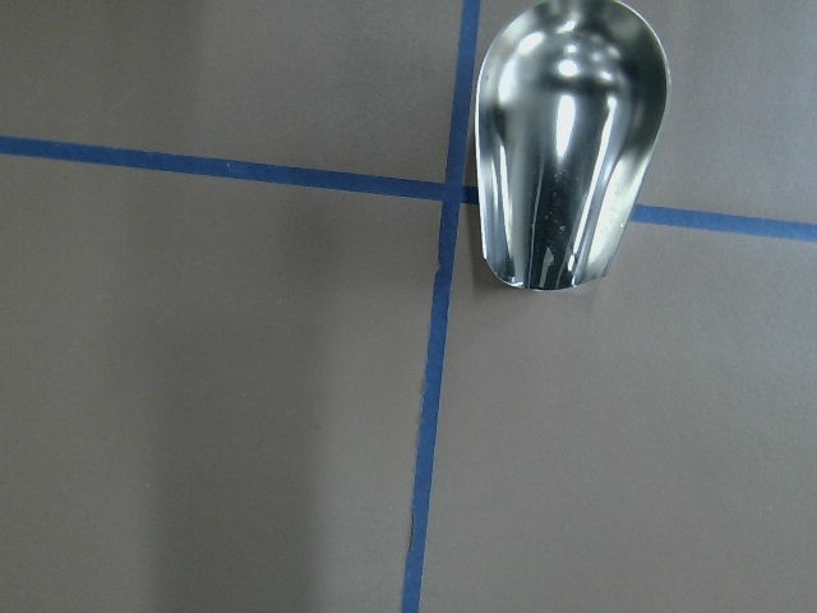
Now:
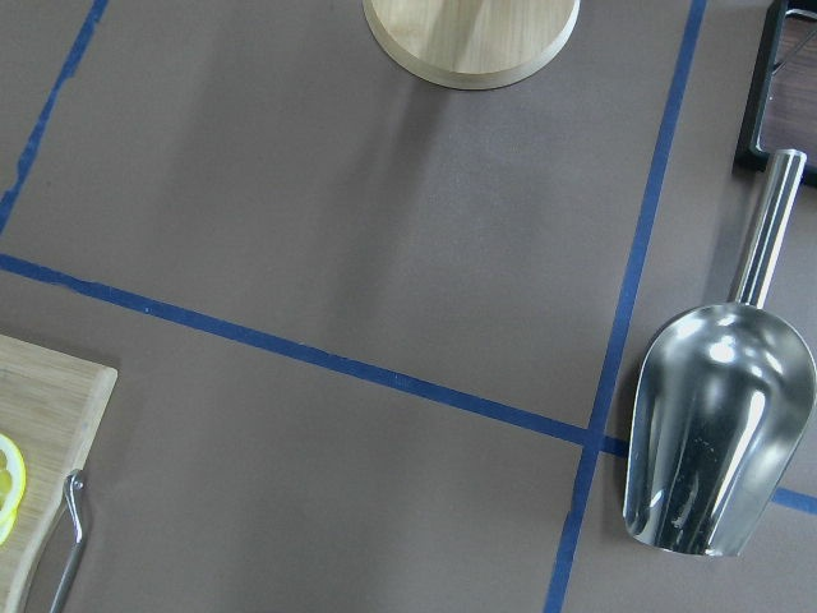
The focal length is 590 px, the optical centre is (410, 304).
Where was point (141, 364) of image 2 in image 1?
out of view
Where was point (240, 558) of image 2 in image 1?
[102, 382]
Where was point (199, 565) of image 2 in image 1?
[61, 396]
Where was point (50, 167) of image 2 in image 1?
out of view
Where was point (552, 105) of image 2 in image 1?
out of view
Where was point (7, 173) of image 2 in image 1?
out of view
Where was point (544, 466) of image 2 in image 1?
[405, 231]
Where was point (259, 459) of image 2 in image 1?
[97, 278]
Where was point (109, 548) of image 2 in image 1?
out of view
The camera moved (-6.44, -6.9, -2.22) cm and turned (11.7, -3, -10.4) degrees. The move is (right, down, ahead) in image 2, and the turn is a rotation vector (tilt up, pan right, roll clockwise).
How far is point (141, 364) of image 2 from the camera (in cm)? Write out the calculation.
Match in image 1: out of view, so can't triangulate
Depth by eye ≈ 36.1 cm
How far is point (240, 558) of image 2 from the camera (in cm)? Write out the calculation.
Match in image 1: (102, 382)
Lens distortion: small
With the camera's turn undone = (102, 382) rotated by (-11.7, 3, 10.4) degrees = (109, 449)
Disparity in x = 109 − 240 = -131 px
Pixels from centre = 109 − 410 = -301 px
Depth = (focal length × move right − pixels from centre × move ahead) / disparity = (590 × (-6.44) − (-301) × (-2.22)) / (-131) = (-3799.6 − 668.22) / (-131) = -4467.82 / (-131) = 34.1 cm
